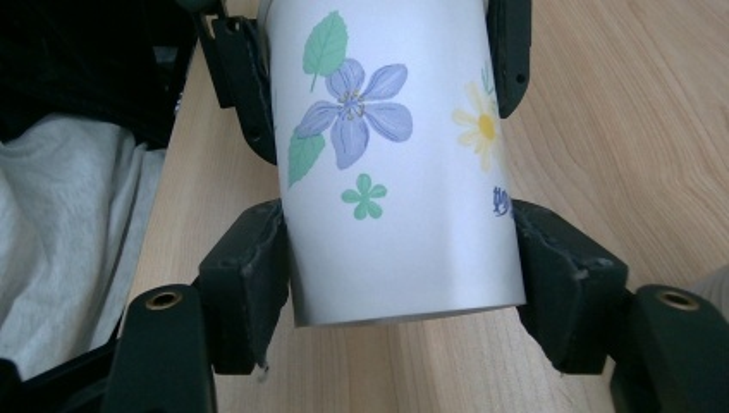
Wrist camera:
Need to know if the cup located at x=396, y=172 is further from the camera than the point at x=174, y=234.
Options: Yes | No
No
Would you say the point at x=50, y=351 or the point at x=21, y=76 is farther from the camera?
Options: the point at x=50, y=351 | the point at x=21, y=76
the point at x=21, y=76
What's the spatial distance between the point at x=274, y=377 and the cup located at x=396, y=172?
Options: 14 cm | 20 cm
14 cm
